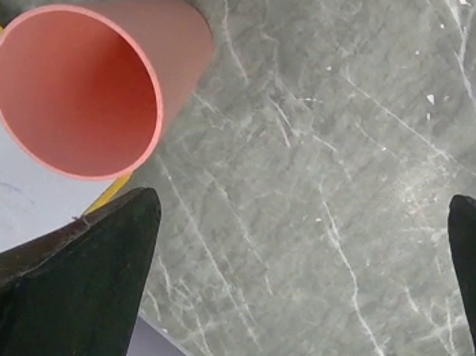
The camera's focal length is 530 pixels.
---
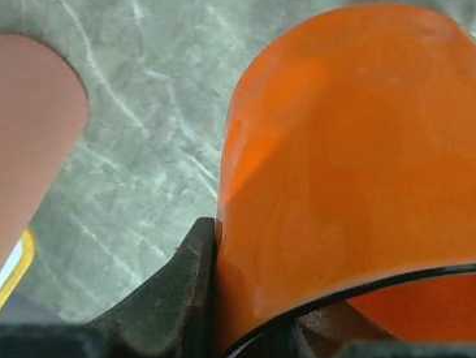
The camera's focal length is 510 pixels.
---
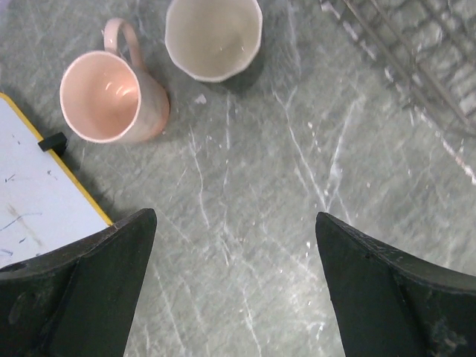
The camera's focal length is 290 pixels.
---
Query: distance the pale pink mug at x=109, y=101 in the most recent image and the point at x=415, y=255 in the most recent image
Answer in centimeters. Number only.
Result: 41.2
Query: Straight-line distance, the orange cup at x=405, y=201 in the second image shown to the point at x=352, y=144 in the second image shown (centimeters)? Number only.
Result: 1.5
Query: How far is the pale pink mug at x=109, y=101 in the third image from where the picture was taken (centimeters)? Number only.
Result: 35.3
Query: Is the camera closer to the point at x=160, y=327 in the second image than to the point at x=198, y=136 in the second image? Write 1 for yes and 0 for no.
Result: 1
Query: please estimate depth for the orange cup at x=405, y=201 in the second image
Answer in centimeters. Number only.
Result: 7.7
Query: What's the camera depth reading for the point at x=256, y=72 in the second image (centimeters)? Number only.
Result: 12.6
